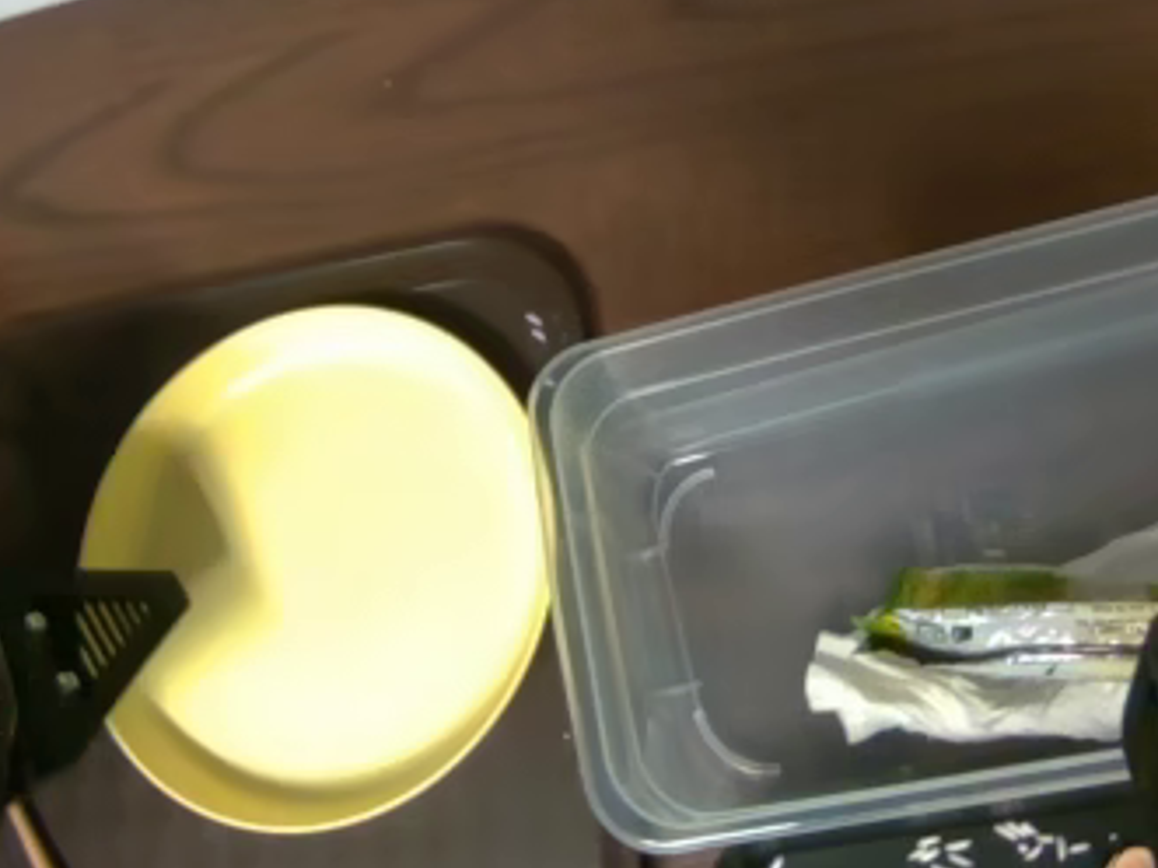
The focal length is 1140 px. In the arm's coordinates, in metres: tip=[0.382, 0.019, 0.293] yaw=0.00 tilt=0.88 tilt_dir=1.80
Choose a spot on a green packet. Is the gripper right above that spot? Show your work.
Green packet: at (963, 614)
Spot straight below the gripper: (804, 780)
Gap right in the image ≈ 0.052 m
Gap up in the image ≈ 0.044 m
Image right, in the arm's axes = (cos(yaw), sin(yaw)) = (cos(0.00), sin(0.00)) = (1.000, 0.000)
Image up, in the arm's axes = (-sin(yaw), cos(yaw)) = (0.000, 1.000)
Move = gap right × image right + gap up × image up = 0.052 × (1.000, 0.000) + 0.044 × (0.000, 1.000) = (0.052, 0.044) m
Goal = tip + move = (0.382, 0.019) + (0.052, 0.044) = (0.434, 0.063) m
Length of the move = √(0.052² + 0.044²) = 0.068 m
Lined up (within 0.02 m)? 0.068 ≥ 0.02, so no
